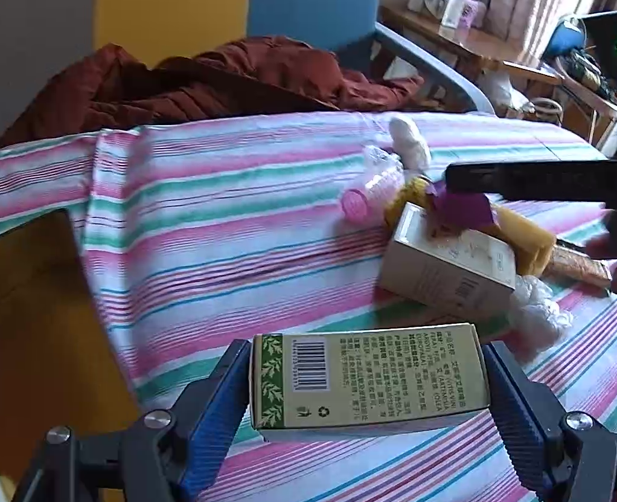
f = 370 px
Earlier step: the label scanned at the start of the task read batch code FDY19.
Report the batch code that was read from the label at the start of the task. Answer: The batch code was FDY19.
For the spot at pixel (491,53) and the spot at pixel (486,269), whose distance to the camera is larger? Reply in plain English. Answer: Farther: the spot at pixel (491,53)
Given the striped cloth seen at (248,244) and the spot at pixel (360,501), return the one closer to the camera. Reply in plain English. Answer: The spot at pixel (360,501), by the look of it.
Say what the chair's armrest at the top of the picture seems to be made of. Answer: It seems to be made of blue-grey plastic.
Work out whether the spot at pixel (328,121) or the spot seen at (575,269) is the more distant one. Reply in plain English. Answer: The spot at pixel (328,121) is further.
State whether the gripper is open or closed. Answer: The gripper is partly open, with its jaws on either side of a box.
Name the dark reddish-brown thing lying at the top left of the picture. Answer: A crumpled piece of fabric
